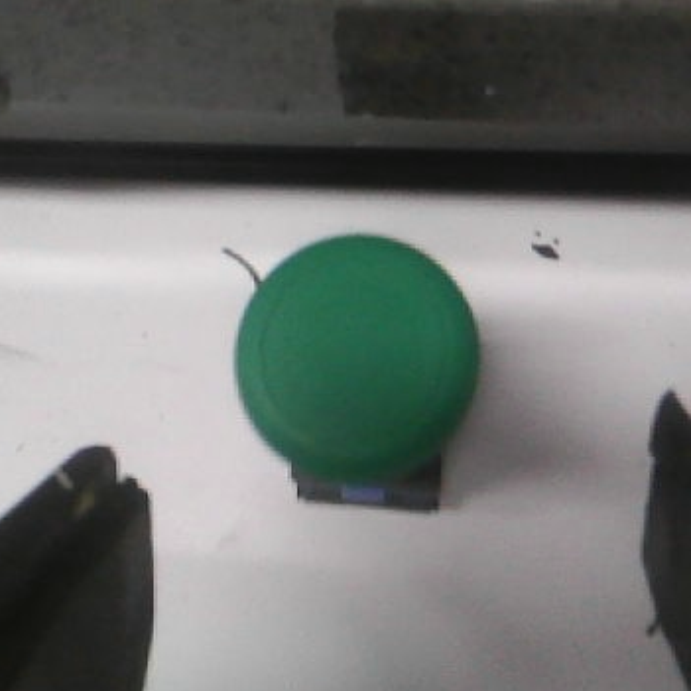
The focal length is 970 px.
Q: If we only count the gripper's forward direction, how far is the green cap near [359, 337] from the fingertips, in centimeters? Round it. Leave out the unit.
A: 4
